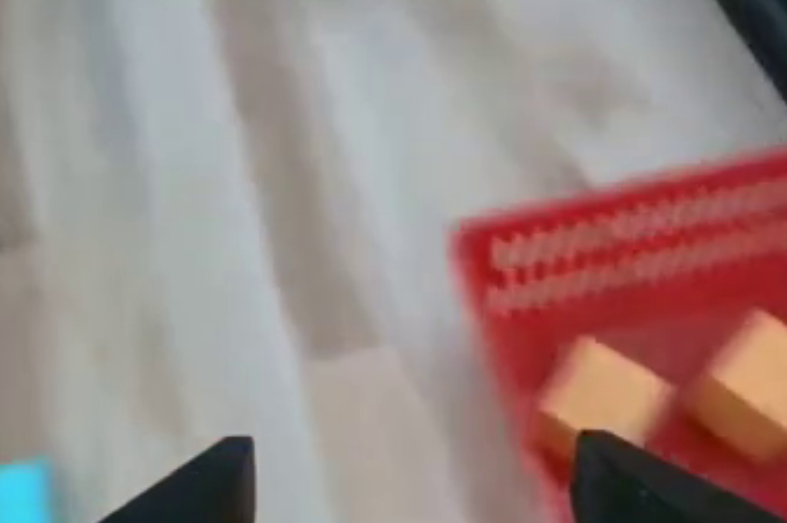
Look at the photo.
How far must I translate sideways so my jaws align with the light blue block at [3, 507]?
A: 12.2 cm right
B: 12.2 cm left
B: 12.2 cm left
In the gripper's own coordinates, how far up or down is the light blue block at [3, 507] from its approach axis?
A: 8.5 cm down
B: 8.5 cm up
A: 8.5 cm down
Determine the axial distance between the fingertips and the light blue block at [3, 507].
A: 5.9 cm
B: 2.9 cm
C: 11.9 cm
C: 11.9 cm
